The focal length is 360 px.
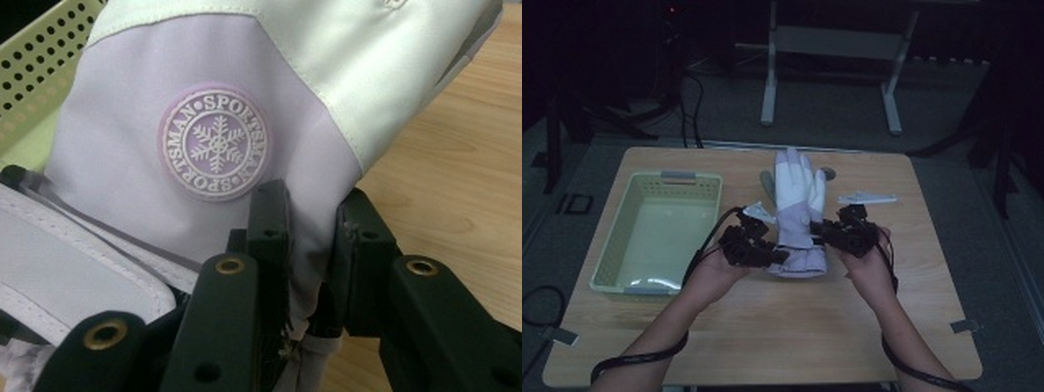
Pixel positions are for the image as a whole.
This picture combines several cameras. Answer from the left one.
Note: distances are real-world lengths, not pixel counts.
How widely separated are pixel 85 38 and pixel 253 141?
42.5 centimetres

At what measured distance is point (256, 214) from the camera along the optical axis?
8.3cm

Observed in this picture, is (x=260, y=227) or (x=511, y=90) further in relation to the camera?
(x=511, y=90)

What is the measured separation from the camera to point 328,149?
91mm

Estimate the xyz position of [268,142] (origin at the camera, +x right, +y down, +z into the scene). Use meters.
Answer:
(0.002, -0.014, 0.094)

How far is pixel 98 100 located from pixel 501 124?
0.932 feet

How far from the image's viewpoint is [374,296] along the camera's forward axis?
7.8 centimetres

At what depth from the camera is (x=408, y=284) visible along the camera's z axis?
0.065 meters

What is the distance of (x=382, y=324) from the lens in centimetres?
7.8

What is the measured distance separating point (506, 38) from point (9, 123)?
19.92 inches

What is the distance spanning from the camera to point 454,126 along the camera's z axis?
0.895ft

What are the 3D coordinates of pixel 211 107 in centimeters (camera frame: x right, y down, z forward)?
(-1.2, -2.2, 8.9)

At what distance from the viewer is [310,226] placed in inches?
3.70

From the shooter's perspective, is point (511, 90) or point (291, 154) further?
point (511, 90)

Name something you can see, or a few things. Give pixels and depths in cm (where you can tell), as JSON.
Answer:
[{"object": "cuff", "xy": [309, 270], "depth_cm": 9.5}, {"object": "mesh wall", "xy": [13, 81]}, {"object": "round snowflake badge", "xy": [218, 144], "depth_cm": 9.2}]

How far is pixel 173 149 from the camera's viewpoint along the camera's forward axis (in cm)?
9.1
